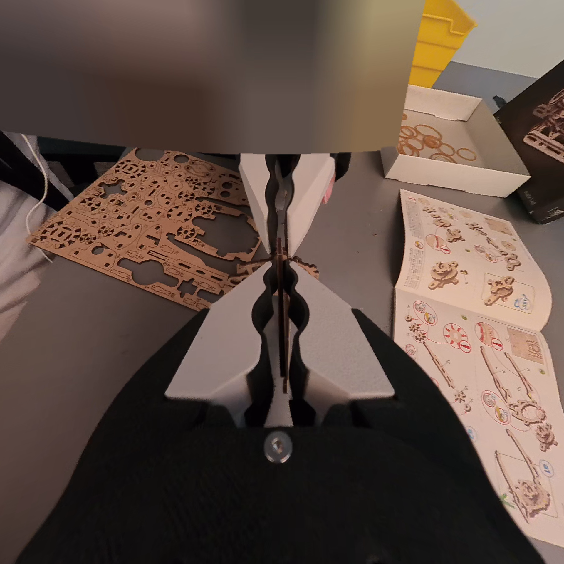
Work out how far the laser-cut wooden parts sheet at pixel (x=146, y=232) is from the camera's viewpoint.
22.0 cm
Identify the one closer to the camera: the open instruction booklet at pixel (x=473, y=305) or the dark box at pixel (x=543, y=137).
the open instruction booklet
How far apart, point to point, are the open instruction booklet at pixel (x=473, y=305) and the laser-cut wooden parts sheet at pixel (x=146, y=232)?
31.4 cm
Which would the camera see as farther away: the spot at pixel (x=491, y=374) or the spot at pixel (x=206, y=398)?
the spot at pixel (x=491, y=374)
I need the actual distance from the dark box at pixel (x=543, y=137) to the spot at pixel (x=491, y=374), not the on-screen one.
31.2 cm
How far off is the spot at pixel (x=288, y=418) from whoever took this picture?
16.6 cm
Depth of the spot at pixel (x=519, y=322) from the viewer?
22.3 cm
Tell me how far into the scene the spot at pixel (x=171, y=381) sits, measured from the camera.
6.8 cm
